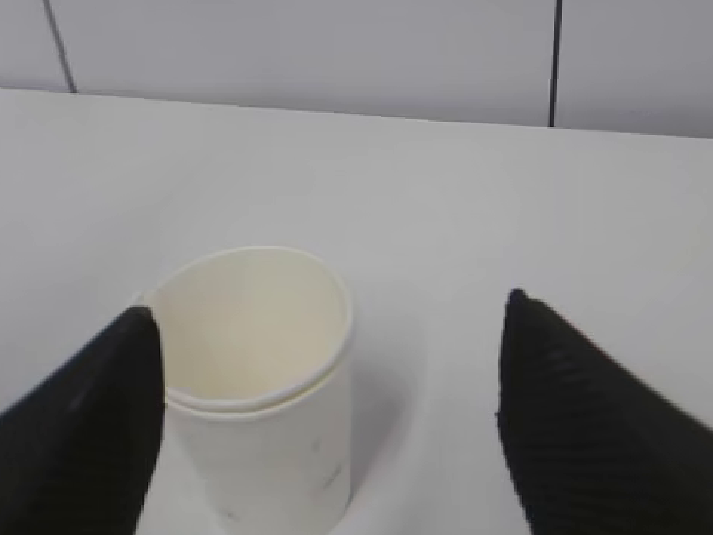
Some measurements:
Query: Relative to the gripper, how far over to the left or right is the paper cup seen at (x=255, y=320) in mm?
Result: Centering the tool tip on the paper cup seen at (x=255, y=320) calls for a sideways translation of 25 millimeters left.
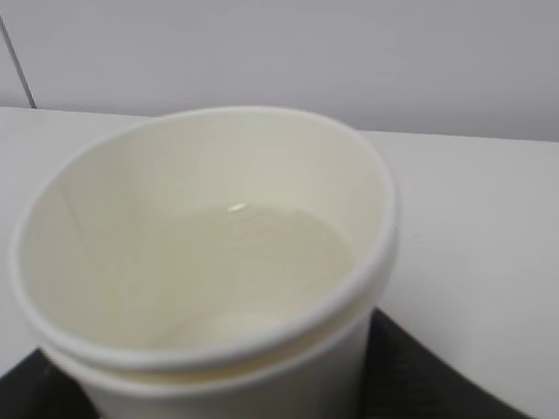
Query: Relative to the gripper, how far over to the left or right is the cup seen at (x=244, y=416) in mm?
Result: Centering the tool tip on the cup seen at (x=244, y=416) calls for a sideways translation of 2 millimeters right.
